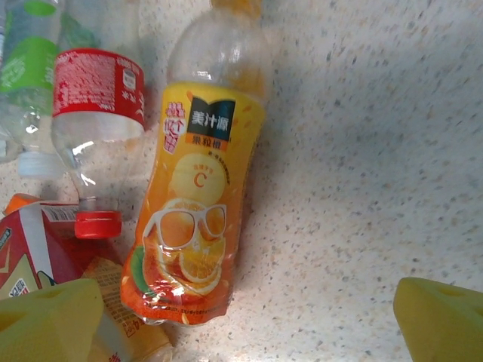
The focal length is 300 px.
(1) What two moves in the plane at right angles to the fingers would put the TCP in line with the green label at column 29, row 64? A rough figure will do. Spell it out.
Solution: seventeen centimetres left and six centimetres up
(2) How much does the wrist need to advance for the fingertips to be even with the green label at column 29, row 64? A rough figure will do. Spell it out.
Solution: seventeen centimetres
